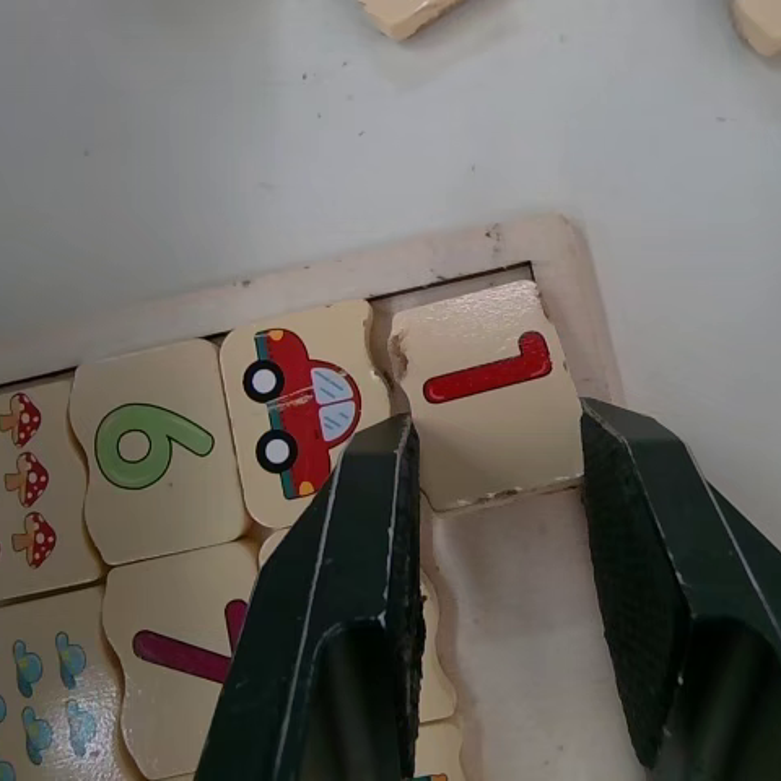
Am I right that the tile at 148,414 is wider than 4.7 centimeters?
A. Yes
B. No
B

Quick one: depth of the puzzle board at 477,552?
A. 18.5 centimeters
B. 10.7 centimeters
B

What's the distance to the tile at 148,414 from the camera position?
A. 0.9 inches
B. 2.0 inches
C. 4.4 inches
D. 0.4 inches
C

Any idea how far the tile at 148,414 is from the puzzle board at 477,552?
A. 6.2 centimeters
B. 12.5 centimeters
A

